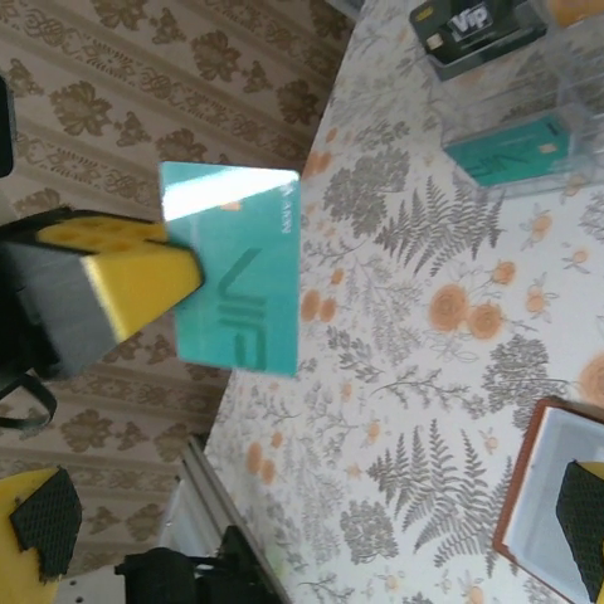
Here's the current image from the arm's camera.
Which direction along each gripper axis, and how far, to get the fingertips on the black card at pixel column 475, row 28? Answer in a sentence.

It's 4.4 inches right, 4.0 inches up and 12.4 inches forward in the gripper's frame.

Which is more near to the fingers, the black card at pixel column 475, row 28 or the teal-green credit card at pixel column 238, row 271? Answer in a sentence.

Closer one's the teal-green credit card.

